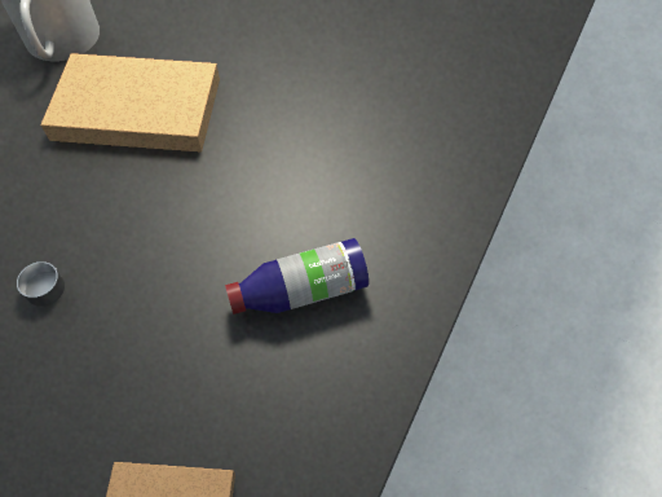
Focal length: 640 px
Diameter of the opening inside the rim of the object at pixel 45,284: 1.5 inches
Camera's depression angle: 60°
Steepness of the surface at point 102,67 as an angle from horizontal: 0°
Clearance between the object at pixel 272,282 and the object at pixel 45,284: 6.8 inches
